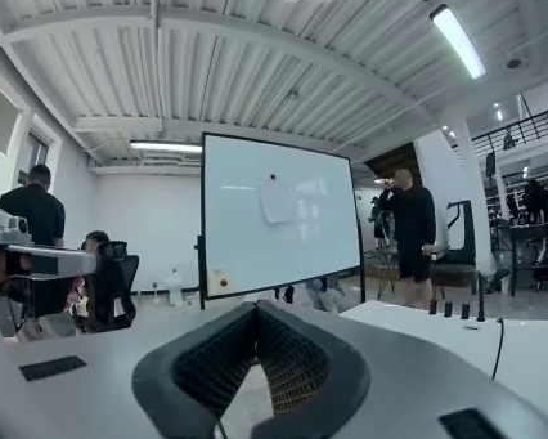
Is the spot at x=411, y=234 further away from the camera than the spot at x=252, y=116? Return a boolean. False
Compare the depth of the spot at x=209, y=188 and the spot at x=306, y=101. Which is farther? The spot at x=306, y=101
Is the spot at x=291, y=198 less than 2.9 m from the camera? Return a boolean. True
Which is closer to the camera if you compare the spot at x=133, y=111 and the spot at x=277, y=286? The spot at x=277, y=286
How far is it from the spot at x=291, y=198 over to the spot at x=306, y=101, in m? Round it. 2.0 m
